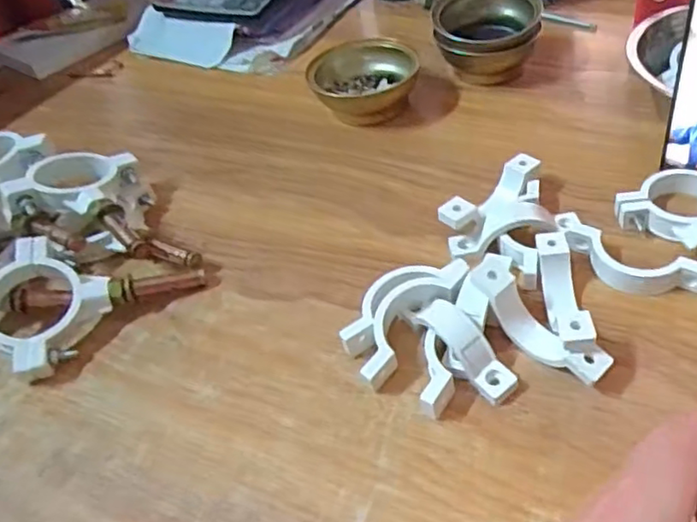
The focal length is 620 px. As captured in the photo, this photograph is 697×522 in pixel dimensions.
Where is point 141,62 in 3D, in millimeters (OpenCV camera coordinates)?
(-218, -217, 716)

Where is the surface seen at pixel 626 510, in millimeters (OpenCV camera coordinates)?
(83, 74, 179)

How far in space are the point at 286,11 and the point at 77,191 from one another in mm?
338

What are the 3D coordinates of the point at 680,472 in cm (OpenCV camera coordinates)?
(10.1, 6.4, 17.9)

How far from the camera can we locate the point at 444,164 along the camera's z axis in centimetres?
49.0

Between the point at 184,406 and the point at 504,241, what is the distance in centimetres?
21.3

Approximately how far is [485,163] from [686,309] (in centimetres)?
19.8

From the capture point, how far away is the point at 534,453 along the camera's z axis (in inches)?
12.17

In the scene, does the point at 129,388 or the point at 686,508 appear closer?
the point at 686,508

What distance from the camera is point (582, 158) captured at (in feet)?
1.514

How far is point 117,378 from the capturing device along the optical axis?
16.00 inches

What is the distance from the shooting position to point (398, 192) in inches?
18.79

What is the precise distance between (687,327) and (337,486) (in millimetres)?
213

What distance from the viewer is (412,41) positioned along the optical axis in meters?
0.725

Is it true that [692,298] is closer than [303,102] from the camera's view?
Yes

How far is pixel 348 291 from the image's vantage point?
1.375 ft

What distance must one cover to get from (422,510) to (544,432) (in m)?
0.072

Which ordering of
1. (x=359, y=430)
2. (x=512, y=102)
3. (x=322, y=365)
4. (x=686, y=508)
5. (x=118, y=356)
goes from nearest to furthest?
1. (x=686, y=508)
2. (x=359, y=430)
3. (x=322, y=365)
4. (x=118, y=356)
5. (x=512, y=102)

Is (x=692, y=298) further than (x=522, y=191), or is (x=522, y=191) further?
(x=522, y=191)

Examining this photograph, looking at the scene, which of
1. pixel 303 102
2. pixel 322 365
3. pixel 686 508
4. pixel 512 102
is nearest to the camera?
pixel 686 508

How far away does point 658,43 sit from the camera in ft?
1.462

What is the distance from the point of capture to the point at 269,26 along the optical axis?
67.7 cm

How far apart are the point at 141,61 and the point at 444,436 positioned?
56.6 cm
